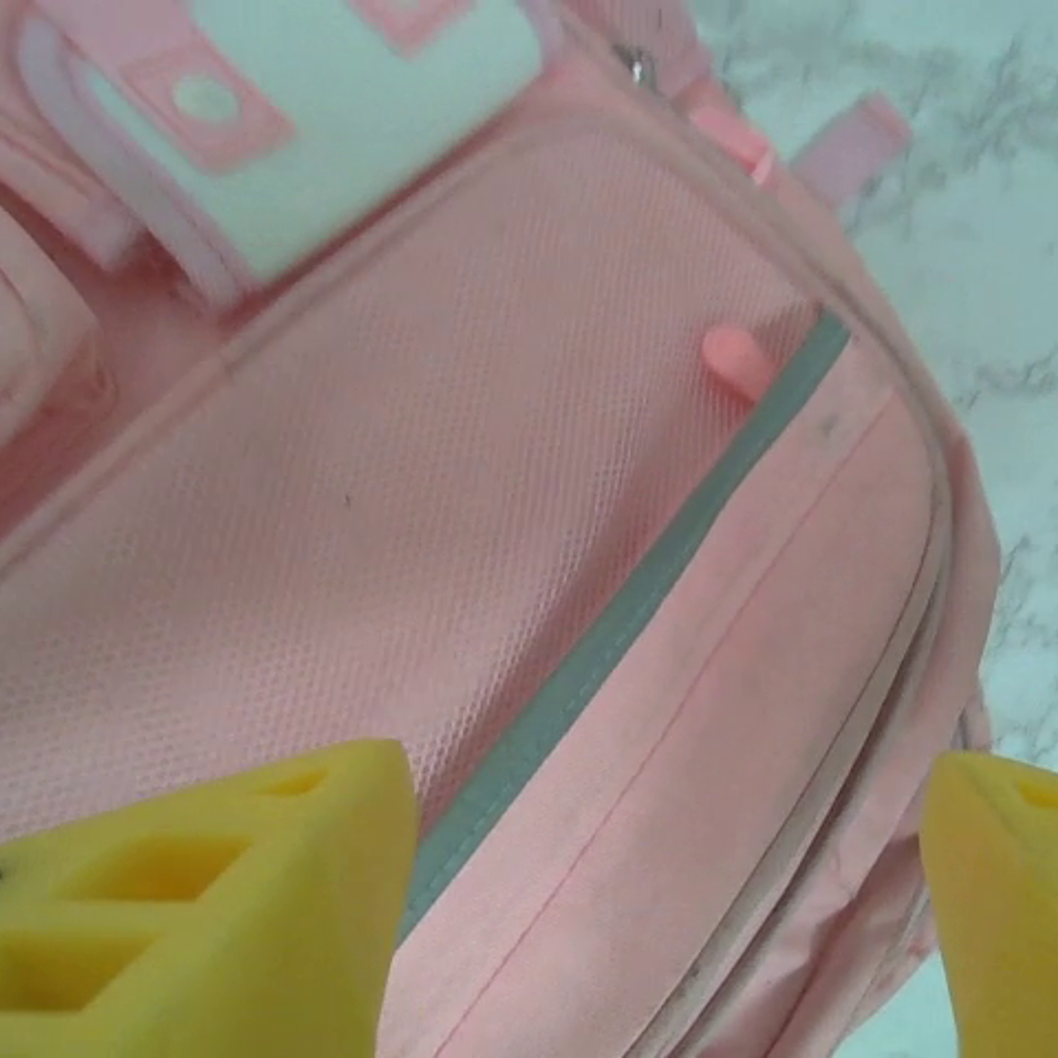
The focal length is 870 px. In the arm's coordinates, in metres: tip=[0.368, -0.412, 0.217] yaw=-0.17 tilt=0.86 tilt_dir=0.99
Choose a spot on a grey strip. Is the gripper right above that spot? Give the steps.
Grey strip: pixel (688, 554)
Where the gripper would land: (489, 829)
Error right in the image ≈ 0.040 m
Error up in the image ≈ 0.060 m
Image right, in the arm's axes = (cos(yaw), sin(yaw)) = (cos(-0.17), sin(-0.17)) = (0.986, -0.169)
Image up, in the arm's axes = (-sin(yaw), cos(yaw)) = (0.169, 0.986)
Move = error right * image right + error up * image up = 0.040 * (0.986, -0.169) + 0.060 * (0.169, 0.986) = (0.050, 0.052) m
Target = tip + move = (0.368, -0.412) + (0.050, 0.052) = (0.418, -0.360) m
Distance to move = sqrt(0.050^2 + 0.052^2) = 0.072 m
Lined up (within 0.02 m)? 0.072 >= 0.02, so no
